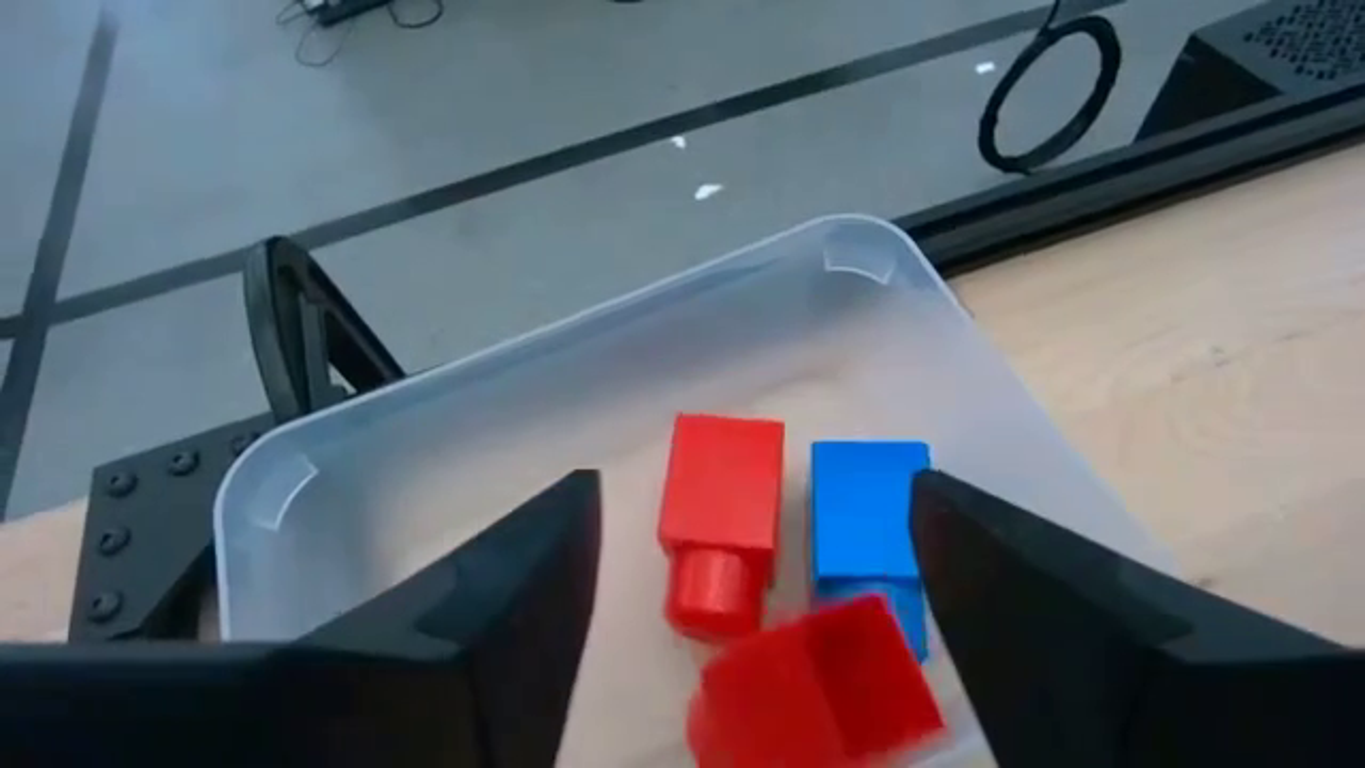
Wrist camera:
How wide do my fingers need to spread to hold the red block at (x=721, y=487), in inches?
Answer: 1.2 inches.
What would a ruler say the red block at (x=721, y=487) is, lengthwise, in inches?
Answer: 2.3 inches.
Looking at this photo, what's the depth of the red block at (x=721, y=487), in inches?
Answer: 7.2 inches.
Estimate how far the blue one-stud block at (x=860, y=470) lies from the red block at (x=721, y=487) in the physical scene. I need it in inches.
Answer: 1.5 inches.
